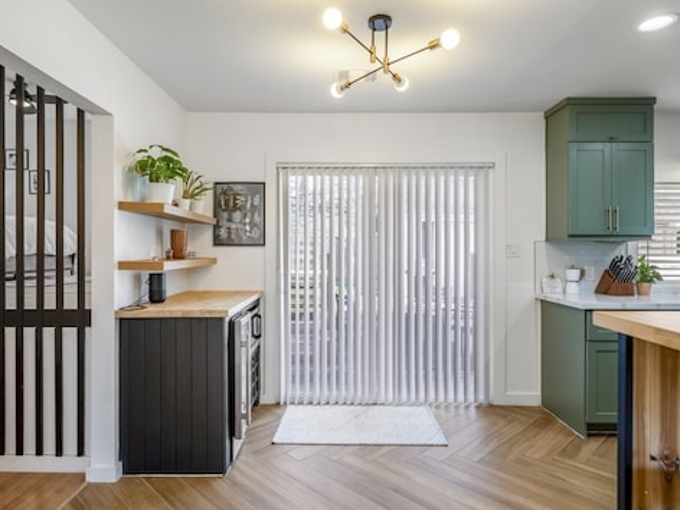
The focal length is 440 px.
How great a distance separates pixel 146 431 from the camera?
248 centimetres

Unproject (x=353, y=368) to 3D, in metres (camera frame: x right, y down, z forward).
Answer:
(0.11, 0.96, 3.70)

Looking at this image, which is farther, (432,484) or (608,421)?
(608,421)

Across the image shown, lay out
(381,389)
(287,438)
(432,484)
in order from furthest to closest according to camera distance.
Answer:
(381,389), (287,438), (432,484)

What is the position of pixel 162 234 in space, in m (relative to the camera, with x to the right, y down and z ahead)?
(-1.35, -0.16, 3.30)

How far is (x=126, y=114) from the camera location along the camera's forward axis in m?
2.65

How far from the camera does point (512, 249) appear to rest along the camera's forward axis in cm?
372

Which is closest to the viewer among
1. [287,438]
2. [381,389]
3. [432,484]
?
[432,484]

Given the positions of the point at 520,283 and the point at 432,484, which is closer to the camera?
the point at 432,484

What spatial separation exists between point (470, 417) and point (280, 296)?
1.80 m

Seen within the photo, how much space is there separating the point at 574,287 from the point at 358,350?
71.6 inches

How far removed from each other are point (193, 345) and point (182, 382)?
0.22 meters

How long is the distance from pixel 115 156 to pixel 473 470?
9.10ft

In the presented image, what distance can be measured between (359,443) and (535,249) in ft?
7.07

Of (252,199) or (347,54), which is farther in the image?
(252,199)

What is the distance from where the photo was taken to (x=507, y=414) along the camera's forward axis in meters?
3.48

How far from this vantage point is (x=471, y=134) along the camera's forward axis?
3737 mm

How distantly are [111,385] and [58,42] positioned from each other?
69.5 inches

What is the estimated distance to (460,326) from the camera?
146 inches

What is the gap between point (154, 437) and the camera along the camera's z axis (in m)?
2.48

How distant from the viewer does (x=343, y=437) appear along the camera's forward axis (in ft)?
9.89

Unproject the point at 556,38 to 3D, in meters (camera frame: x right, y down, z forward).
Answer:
(1.19, -1.19, 2.46)

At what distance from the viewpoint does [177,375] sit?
2.46 metres
